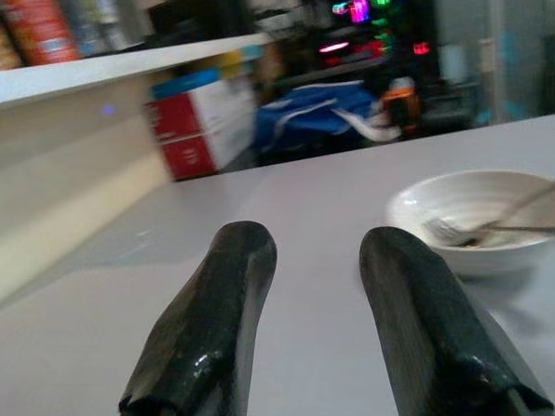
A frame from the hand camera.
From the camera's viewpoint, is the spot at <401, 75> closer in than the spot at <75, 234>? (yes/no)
no
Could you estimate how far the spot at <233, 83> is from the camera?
1.05 m
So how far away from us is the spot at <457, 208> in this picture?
0.40 m
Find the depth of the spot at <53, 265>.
0.69 m
